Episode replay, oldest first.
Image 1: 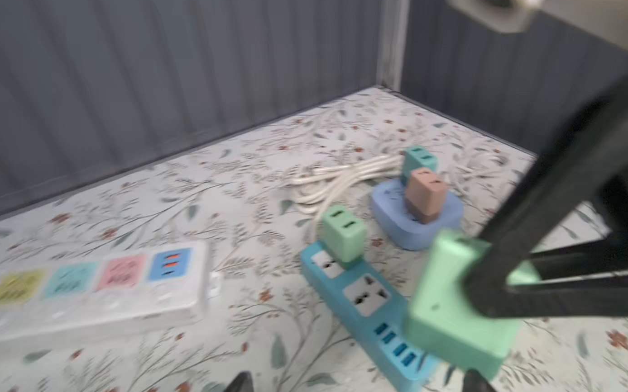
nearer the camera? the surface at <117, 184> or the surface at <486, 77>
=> the surface at <117, 184>
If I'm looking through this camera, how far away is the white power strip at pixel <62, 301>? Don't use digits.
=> thirty centimetres
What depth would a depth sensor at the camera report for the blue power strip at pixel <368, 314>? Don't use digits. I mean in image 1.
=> twenty-six centimetres
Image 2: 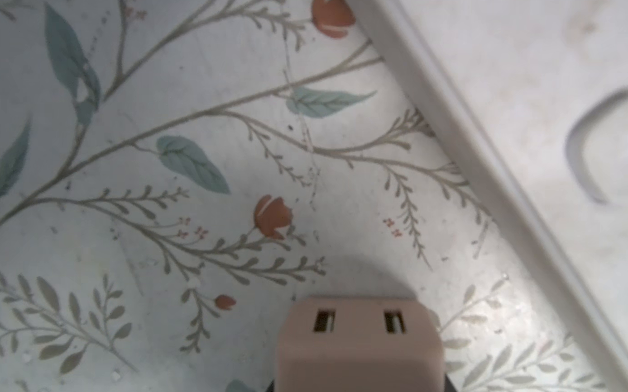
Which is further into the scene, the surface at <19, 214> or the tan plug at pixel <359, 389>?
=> the surface at <19, 214>
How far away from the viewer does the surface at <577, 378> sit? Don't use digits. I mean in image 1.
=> twenty-three centimetres
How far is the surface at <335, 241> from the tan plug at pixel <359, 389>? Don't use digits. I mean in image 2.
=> four centimetres
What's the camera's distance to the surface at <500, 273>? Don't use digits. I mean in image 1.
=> ten centimetres
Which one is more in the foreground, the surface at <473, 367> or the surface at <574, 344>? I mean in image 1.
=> the surface at <473, 367>
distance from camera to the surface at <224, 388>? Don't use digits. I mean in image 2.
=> ten centimetres
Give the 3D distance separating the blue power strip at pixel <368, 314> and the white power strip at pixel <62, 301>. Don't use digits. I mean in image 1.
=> twenty-seven centimetres
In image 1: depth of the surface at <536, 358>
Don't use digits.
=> twenty-four centimetres
